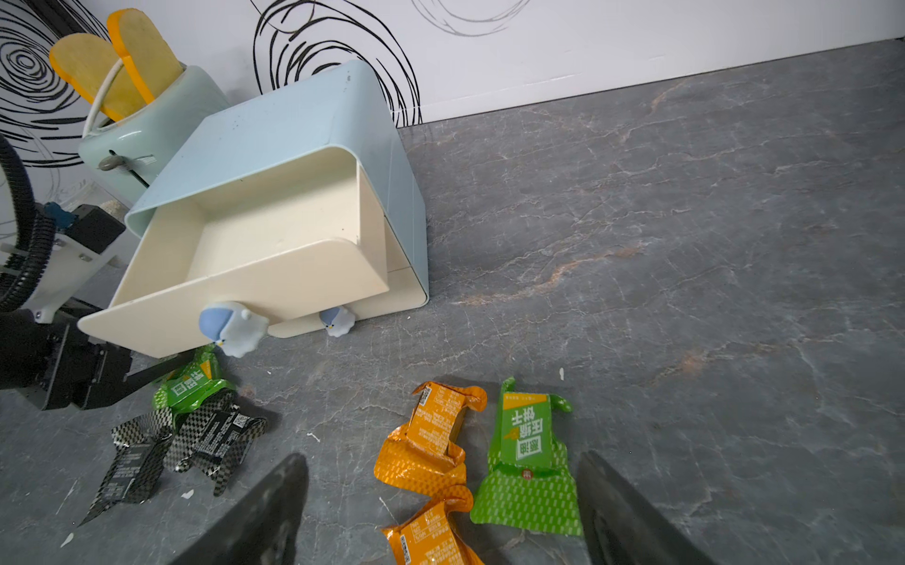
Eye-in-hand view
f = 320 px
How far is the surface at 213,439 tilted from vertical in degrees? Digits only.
88
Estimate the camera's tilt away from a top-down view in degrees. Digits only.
40
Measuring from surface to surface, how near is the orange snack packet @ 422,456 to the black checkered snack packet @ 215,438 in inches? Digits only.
4.5
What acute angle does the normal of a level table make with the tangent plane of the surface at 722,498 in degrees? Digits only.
90
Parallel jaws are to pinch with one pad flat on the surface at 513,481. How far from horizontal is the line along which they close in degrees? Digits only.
80
